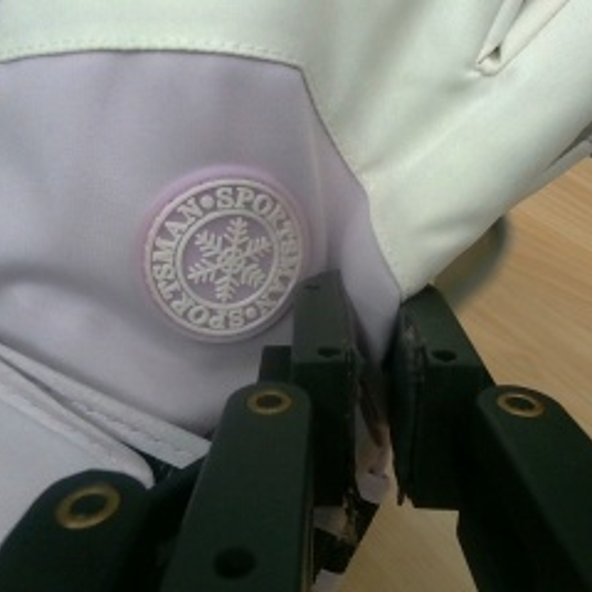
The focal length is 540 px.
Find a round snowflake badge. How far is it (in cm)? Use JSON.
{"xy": [223, 262], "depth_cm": 9.1}
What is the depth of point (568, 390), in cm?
29.3
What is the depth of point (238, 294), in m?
0.093
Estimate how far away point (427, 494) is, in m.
0.080
